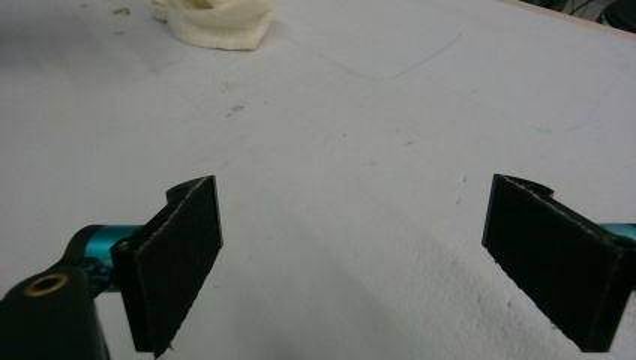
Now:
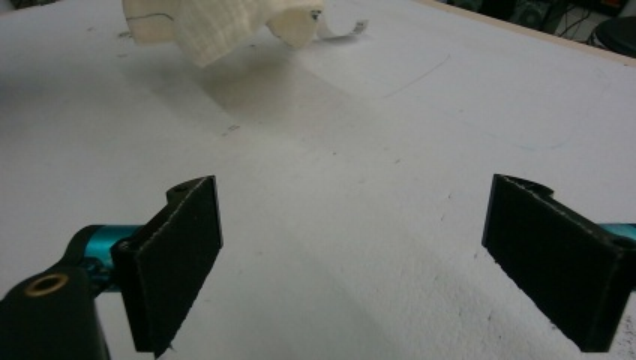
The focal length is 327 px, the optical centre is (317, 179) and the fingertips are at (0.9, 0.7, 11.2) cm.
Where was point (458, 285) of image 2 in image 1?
[476, 270]
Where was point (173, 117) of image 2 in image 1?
[174, 97]
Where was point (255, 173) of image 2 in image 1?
[262, 155]
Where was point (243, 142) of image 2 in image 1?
[249, 123]
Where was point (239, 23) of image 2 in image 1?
out of view
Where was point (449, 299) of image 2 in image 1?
[467, 284]
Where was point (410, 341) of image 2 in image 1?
[428, 328]
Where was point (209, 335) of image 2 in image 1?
[218, 323]
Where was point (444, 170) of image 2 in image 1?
[458, 152]
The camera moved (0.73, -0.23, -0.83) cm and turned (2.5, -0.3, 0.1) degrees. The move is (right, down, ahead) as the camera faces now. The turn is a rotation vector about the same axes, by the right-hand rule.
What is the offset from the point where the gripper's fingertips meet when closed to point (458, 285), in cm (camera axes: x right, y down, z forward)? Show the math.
In image 1: (476, 270)
Lens distortion: small
Without the rotation = (476, 270) rotated by (-2.5, 0.3, -0.1) degrees = (480, 286)
Shift in x = 480 − 458 = 22 px
Pixels from centre = 480 − 317 = 163 px
Depth = (focal length × move right − pixels from centre × move ahead) / shift = (327 × 0.73 − 163 × (-0.83)) / 22 = (238.71 − (-135.29)) / 22 = 374 / 22 = 17.0 cm
Right of the camera = (x − centre x) × depth / focal length = (458 − 317) × 17.0 / 327 = 7.3 cm
Down from the camera = (y − centre y) × depth / focal length = (285 − 179) × 17.0 / 327 = 5.5 cm
From the fingertips = (right, down, depth) − fingertips = (7.3, 5.5, 17.0) − (0.9, 0.7, 11.2) = (6.4, 4.8, 5.8) cm
Between the fingers? no
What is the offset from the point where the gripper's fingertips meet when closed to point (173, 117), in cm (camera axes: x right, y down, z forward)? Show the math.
In image 1: (174, 97)
Lens distortion: small
Without the rotation = (174, 97) rotated by (-2.5, 0.3, -0.1) degrees = (177, 112)
Shift in y = 112 − 117 = -5 px, too small to triangulate
Estimated depth ≈ 26.1 cm
Right of the camera = (x − centre x) × depth / focal length = (173 − 317) × 26.1 / 327 = -11.5 cm
Down from the camera = (y − centre y) × depth / focal length = (117 − 179) × 26.1 / 327 = -4.9 cm
From the fingertips = (right, down, depth) − fingertips = (-11.5, -4.9, 26.1) − (0.9, 0.7, 11.2) = (-12.4, -5.6, 14.9) cm
Between the fingers? no
